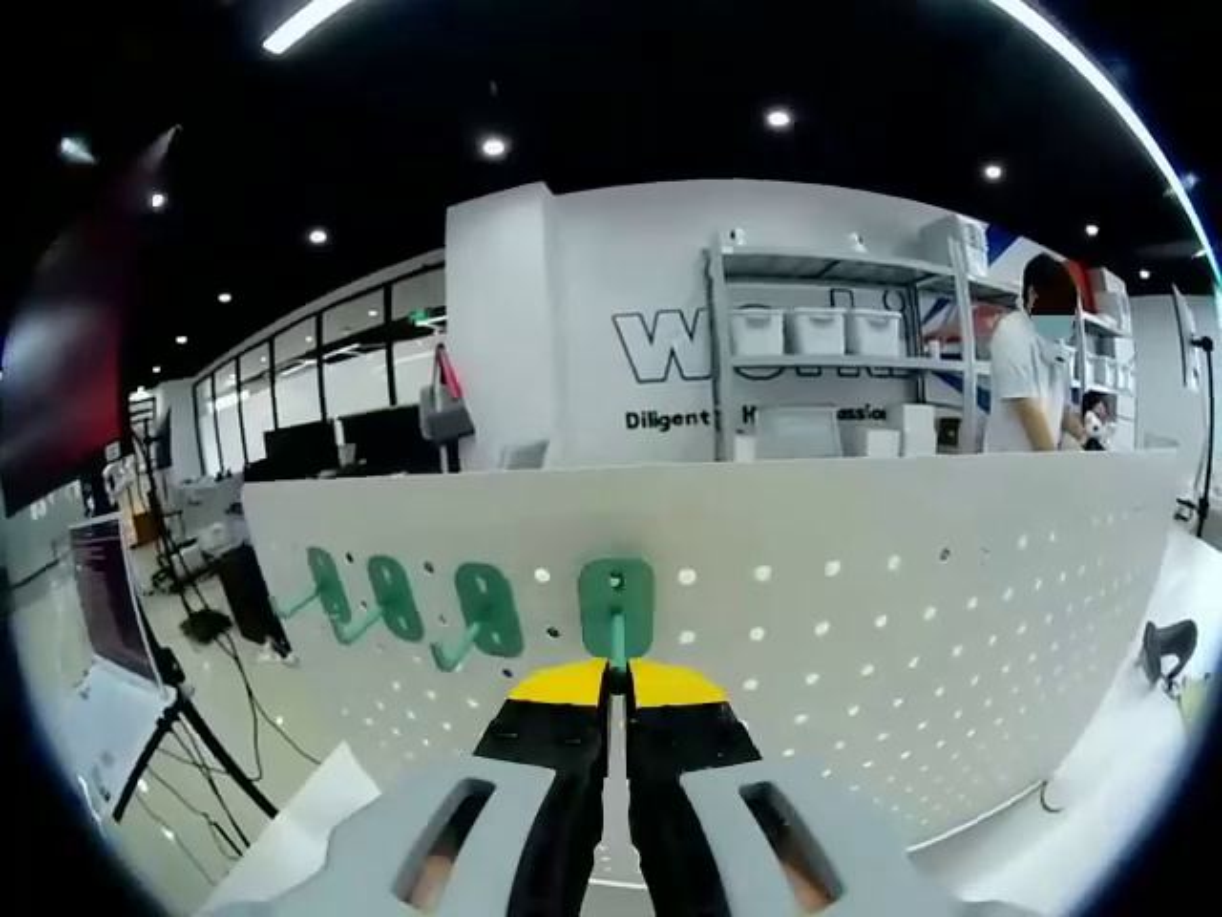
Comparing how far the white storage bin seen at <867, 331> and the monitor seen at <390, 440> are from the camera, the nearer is the white storage bin.
